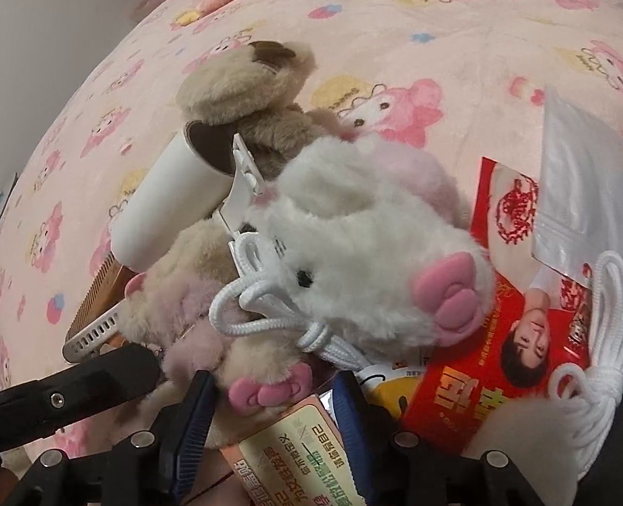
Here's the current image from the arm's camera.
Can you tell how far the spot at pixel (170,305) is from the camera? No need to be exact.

0.11 meters.

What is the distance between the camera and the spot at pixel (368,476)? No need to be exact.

0.06 meters.

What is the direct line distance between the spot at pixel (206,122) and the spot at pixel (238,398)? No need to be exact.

0.12 meters.

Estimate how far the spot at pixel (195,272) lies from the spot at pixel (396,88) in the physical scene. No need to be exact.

0.17 meters.

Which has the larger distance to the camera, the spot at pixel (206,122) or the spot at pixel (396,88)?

The spot at pixel (396,88).

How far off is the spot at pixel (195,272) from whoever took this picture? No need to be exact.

0.12 meters.

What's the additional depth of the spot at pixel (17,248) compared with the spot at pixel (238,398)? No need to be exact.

0.21 meters.

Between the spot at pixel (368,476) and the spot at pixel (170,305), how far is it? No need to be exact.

0.09 meters.

